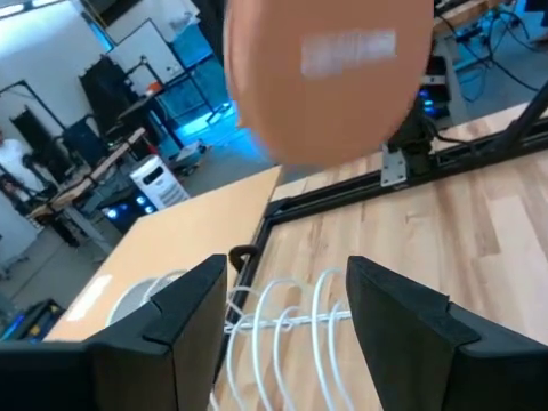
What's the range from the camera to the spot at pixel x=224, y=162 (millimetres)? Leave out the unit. 4113
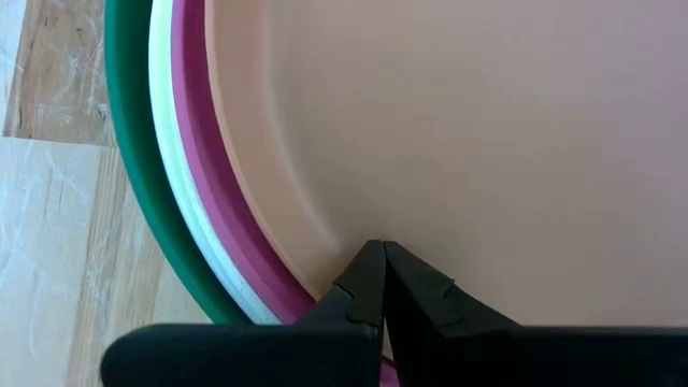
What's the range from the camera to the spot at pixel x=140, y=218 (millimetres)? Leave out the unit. 130
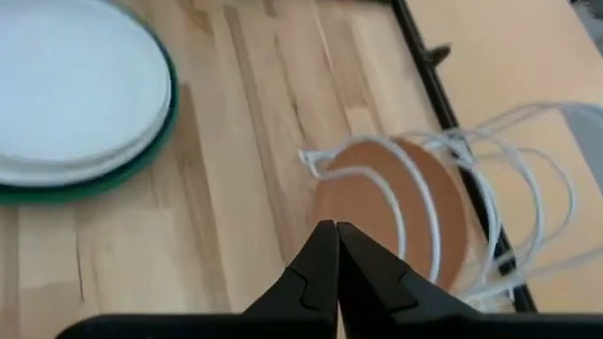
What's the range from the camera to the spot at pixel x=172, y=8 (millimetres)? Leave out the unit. 510
